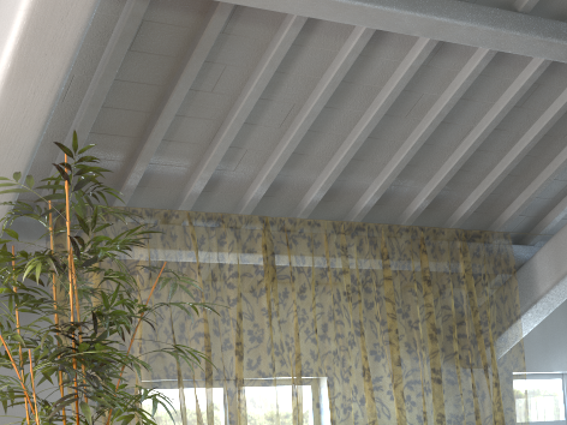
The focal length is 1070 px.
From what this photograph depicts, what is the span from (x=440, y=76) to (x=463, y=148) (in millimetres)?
746

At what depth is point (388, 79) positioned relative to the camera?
6.21 meters

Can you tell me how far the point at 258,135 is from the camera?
6263mm

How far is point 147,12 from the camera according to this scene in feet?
17.2

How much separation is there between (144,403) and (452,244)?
400 cm

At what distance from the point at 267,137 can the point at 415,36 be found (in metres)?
1.02

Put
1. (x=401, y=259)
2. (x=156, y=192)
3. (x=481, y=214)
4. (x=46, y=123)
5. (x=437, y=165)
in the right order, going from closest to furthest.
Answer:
1. (x=46, y=123)
2. (x=156, y=192)
3. (x=437, y=165)
4. (x=481, y=214)
5. (x=401, y=259)

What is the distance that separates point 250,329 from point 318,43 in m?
6.30

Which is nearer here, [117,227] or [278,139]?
[278,139]

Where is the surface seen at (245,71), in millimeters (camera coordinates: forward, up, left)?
(5800, 753, 205)

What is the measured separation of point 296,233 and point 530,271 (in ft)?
14.4

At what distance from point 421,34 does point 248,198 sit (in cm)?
164

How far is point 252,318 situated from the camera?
38.5 feet

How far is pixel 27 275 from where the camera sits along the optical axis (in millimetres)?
4676

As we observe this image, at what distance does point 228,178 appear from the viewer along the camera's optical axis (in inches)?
256

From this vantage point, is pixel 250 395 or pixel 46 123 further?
pixel 250 395

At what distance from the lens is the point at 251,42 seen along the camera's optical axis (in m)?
5.64

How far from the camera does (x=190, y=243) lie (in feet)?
38.0

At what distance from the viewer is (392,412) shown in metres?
11.7

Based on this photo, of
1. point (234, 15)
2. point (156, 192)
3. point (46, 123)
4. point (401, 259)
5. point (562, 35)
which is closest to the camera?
point (46, 123)

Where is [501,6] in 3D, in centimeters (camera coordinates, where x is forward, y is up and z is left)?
(599, 112, -119)

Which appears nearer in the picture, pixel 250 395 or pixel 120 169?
pixel 120 169

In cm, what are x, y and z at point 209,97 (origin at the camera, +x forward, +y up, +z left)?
(588, 62, 41)
